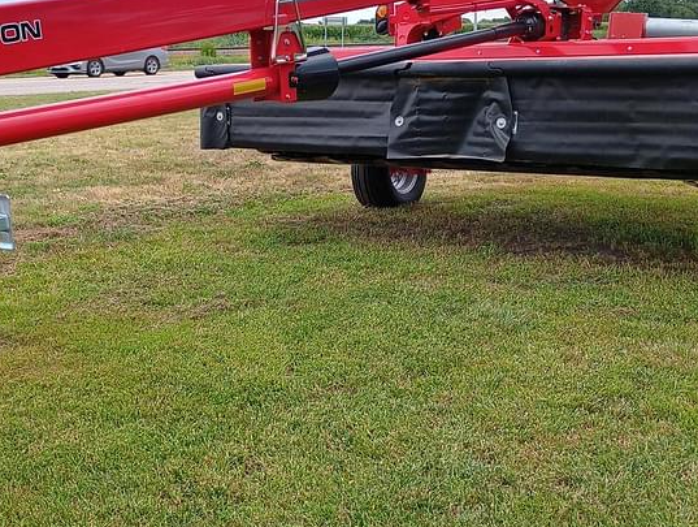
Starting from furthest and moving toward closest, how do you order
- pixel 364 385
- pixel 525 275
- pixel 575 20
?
pixel 575 20, pixel 525 275, pixel 364 385

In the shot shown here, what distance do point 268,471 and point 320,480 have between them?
0.17m

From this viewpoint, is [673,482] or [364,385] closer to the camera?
[673,482]

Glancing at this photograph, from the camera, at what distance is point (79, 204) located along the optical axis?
8085 millimetres

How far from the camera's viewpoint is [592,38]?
7062 mm

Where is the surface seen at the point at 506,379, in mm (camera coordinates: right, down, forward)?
(601, 445, 4233)

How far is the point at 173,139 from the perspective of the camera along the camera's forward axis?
12684 mm

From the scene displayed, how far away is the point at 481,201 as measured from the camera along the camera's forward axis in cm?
804

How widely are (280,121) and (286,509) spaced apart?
148 inches

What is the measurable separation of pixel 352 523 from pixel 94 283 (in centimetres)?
300

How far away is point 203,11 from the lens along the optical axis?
158 inches

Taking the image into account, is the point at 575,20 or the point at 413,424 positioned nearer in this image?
the point at 413,424

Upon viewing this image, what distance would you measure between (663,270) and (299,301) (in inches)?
80.1

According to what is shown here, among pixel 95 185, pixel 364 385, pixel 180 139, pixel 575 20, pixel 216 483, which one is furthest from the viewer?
pixel 180 139

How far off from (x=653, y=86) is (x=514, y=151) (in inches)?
30.6

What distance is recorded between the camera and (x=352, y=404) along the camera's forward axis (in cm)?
395

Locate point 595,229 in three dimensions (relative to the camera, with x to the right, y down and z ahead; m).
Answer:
(1.55, -0.22, 6.96)

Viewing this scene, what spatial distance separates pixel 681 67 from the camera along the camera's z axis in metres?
5.41

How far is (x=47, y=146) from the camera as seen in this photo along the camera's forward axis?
1205 centimetres

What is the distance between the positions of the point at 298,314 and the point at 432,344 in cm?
73

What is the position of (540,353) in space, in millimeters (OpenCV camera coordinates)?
(782, 369, 4541)

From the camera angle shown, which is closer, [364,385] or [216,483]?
[216,483]

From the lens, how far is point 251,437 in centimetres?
364
